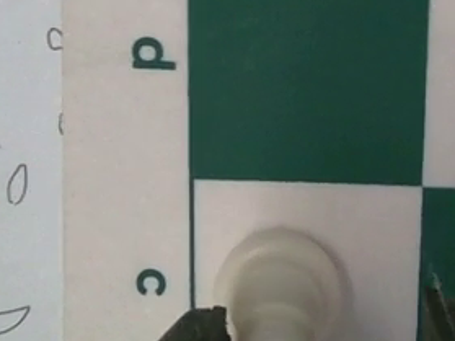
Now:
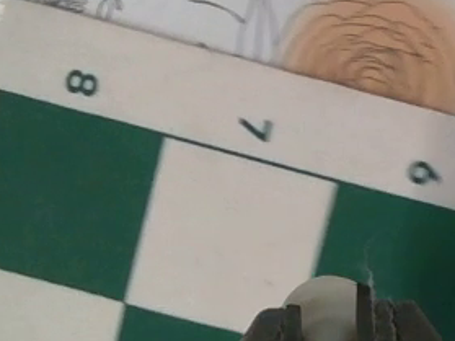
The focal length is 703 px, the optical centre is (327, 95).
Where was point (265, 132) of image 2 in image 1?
out of view
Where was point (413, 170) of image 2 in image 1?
out of view
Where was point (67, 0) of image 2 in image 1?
out of view
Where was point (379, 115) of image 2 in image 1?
out of view
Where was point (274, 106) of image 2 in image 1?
out of view
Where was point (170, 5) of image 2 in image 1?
out of view
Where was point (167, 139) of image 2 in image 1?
out of view
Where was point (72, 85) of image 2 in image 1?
out of view
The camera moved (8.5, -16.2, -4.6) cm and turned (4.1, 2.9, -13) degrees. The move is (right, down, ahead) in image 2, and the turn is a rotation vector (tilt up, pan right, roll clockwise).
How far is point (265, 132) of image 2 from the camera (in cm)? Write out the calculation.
Match in image 1: out of view, so can't triangulate
Depth ~ 14.7 cm
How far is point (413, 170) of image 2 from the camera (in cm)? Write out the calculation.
Match in image 1: out of view, so can't triangulate
Depth ~ 14.7 cm
